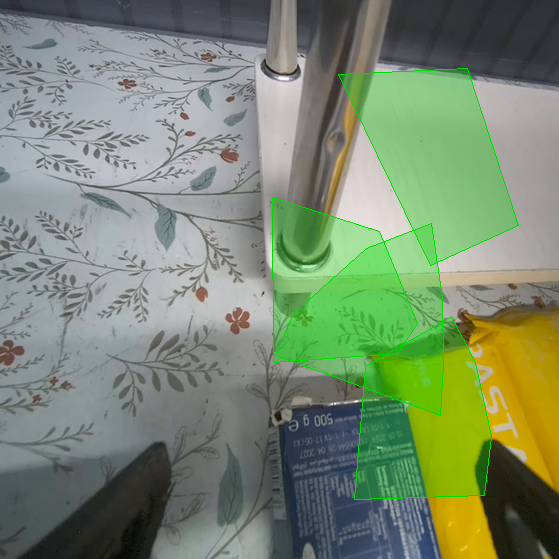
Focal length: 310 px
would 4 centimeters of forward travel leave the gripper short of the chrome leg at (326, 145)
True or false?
True.
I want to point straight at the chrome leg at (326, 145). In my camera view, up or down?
Up.
